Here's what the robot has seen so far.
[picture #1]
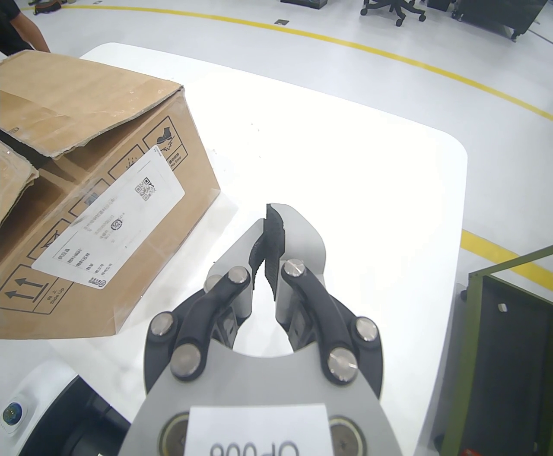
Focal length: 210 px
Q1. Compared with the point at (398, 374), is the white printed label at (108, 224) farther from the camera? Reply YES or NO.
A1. NO

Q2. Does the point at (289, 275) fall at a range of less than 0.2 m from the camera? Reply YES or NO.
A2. YES

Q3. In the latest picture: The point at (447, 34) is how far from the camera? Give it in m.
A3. 1.796

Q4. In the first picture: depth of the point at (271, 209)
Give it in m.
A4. 0.119

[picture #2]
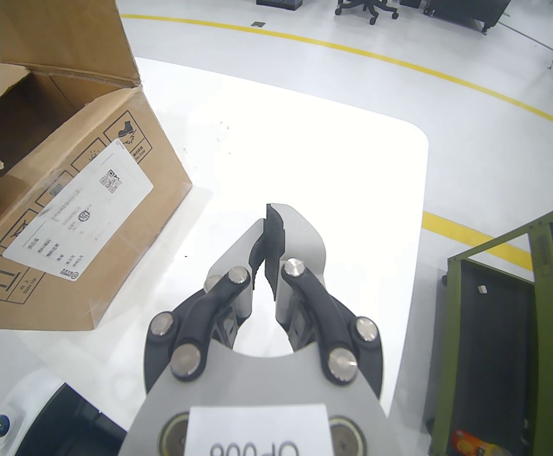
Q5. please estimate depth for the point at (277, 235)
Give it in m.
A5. 0.110

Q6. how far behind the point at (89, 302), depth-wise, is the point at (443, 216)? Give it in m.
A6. 0.755

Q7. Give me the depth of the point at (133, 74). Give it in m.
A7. 0.188

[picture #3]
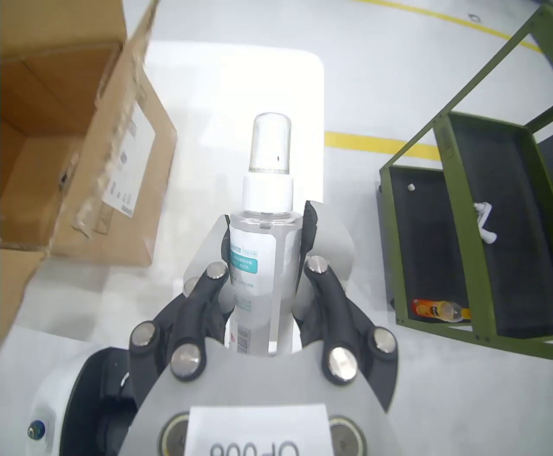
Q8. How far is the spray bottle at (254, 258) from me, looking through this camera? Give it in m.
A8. 0.101

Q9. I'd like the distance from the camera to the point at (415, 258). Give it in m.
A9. 0.801

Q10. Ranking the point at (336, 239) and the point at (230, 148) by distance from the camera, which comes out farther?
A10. point at (230, 148)

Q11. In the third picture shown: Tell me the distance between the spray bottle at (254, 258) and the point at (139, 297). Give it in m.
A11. 0.274

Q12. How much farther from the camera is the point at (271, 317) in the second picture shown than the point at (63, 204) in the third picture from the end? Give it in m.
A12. 0.111

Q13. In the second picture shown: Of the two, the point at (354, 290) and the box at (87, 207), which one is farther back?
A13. point at (354, 290)

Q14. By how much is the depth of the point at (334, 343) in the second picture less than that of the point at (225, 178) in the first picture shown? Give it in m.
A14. 0.274

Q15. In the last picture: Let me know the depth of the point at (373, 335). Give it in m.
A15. 0.067

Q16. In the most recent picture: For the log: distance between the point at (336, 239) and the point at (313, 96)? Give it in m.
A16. 0.397

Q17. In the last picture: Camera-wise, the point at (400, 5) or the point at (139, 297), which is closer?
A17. point at (139, 297)

